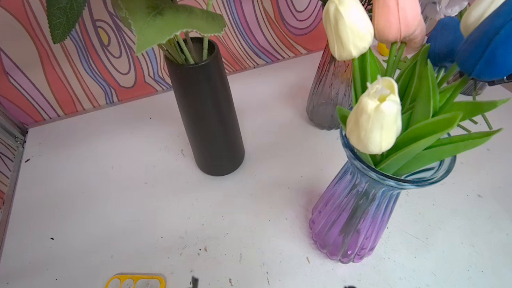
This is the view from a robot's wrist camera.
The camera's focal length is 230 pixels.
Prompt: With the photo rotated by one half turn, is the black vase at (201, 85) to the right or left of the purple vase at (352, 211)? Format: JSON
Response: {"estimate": "right"}

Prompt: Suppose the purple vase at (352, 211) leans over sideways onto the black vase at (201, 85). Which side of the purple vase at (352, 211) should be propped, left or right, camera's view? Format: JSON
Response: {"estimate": "left"}

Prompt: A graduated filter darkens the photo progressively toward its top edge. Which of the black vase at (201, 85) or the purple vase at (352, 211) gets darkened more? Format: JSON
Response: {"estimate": "the black vase"}

